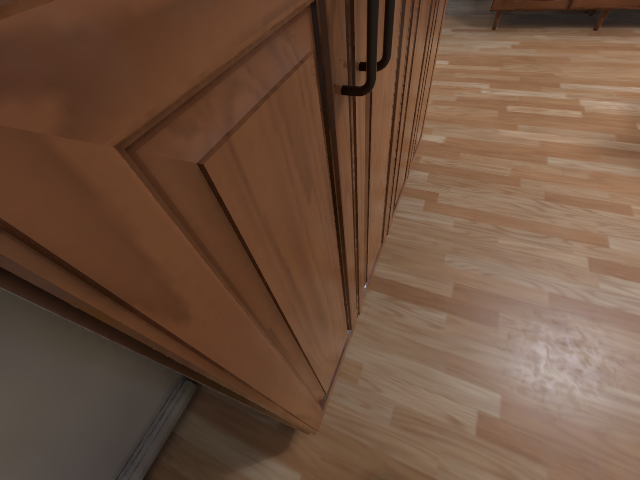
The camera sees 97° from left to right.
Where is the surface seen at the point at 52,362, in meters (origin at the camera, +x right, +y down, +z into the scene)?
(-0.479, 0.219, 0.511)

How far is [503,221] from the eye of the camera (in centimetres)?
116.4

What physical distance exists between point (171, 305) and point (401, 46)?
58.3 cm

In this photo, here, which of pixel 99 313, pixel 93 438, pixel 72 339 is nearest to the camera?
pixel 99 313

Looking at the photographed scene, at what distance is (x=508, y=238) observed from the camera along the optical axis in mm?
1112

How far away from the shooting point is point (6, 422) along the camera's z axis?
46.9 centimetres

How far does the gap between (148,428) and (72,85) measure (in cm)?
95.9

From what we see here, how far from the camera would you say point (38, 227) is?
0.10m

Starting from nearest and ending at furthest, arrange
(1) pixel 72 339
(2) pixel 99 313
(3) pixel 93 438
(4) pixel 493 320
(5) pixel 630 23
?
(2) pixel 99 313, (1) pixel 72 339, (3) pixel 93 438, (4) pixel 493 320, (5) pixel 630 23

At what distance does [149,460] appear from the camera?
786mm

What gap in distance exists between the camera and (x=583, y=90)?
1664 millimetres

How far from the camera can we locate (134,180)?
0.404 feet

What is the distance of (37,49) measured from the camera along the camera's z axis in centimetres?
8.5

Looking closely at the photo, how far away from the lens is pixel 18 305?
44.5cm

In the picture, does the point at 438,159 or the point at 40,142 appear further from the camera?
the point at 438,159

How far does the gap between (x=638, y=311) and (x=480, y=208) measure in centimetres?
57.6

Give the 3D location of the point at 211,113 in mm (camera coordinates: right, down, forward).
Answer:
(-62, -72, 163)

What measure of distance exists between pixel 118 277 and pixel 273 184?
0.13 metres

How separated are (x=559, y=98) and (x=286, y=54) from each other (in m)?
2.12

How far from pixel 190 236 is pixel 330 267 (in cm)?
29.8

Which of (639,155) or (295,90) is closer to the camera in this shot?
(295,90)

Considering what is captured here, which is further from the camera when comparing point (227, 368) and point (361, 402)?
point (361, 402)

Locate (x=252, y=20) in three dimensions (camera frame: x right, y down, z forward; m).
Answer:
(-0.039, -0.126, 0.163)
